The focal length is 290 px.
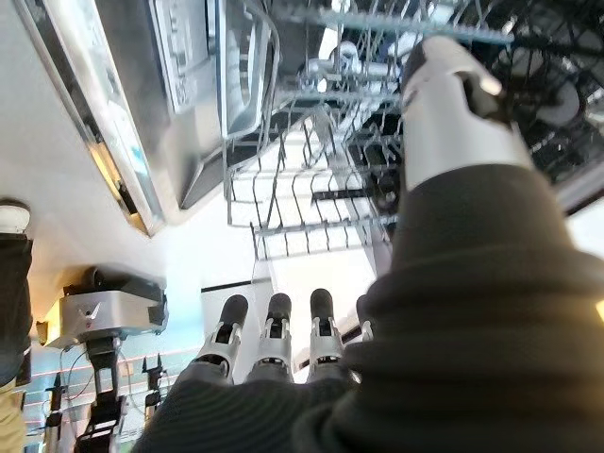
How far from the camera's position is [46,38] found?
0.728 ft

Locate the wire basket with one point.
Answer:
[311, 189]

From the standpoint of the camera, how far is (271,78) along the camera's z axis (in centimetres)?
30.2

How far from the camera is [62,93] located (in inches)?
10.49

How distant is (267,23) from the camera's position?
0.257 metres
